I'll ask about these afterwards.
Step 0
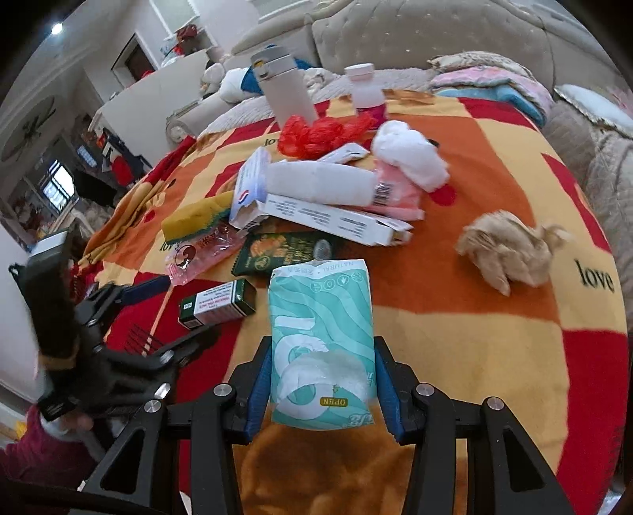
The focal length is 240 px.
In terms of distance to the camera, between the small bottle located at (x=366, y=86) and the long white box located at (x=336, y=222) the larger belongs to the small bottle.
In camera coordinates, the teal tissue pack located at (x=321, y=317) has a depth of 11.2 centimeters.
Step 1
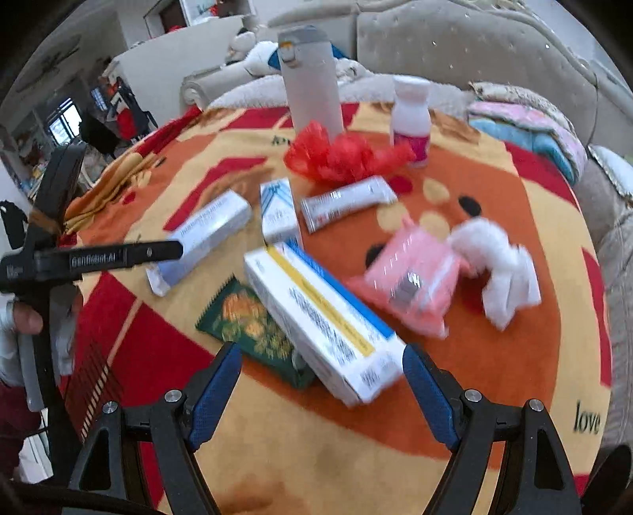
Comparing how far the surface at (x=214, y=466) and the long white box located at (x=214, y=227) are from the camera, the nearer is the surface at (x=214, y=466).
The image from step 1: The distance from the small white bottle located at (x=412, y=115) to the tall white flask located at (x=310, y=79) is 11.8 centimeters.
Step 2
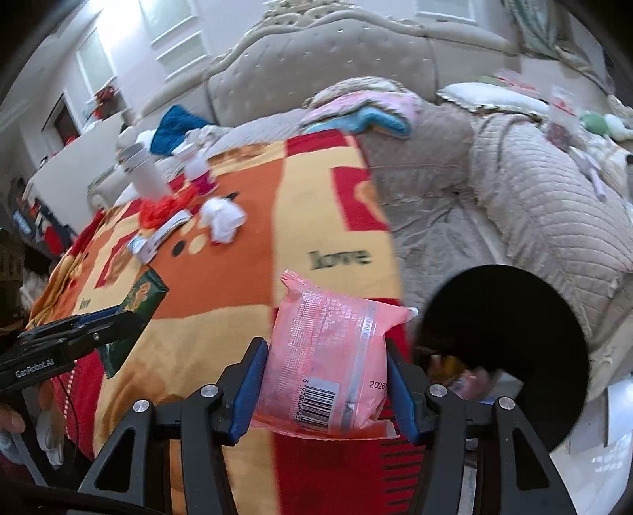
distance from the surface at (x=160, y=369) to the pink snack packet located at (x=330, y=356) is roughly 20.3 centimeters
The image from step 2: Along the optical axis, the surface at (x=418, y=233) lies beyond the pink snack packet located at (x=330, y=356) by 81.5 centimeters.
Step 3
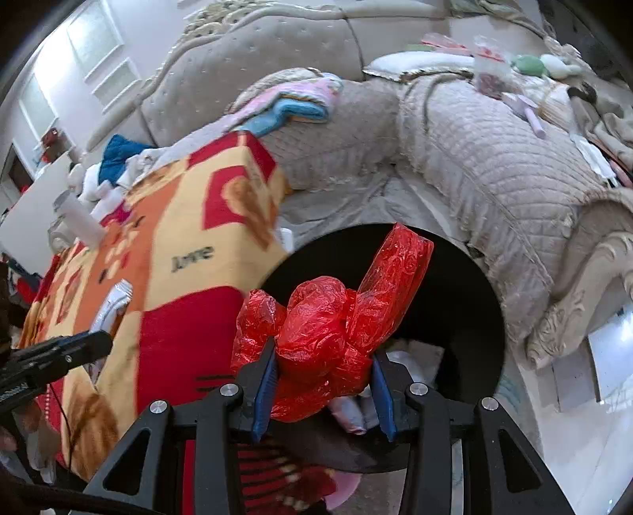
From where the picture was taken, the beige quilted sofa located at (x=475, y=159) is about 49.8 centimeters away.
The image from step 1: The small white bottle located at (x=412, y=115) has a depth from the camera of 20.4 centimeters.
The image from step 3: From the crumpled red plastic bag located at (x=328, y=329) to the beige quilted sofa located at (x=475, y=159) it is 67.6 centimeters.
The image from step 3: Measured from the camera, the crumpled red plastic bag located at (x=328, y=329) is 9.7 centimeters away.
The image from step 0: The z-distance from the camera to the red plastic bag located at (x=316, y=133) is 26.4 centimeters.
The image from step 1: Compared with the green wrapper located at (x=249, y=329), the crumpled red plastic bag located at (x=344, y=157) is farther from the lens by 4.8 centimeters.
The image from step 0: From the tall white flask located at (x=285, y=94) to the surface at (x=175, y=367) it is 36.1 centimeters.
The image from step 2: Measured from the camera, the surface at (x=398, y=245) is 89.4 centimeters away.
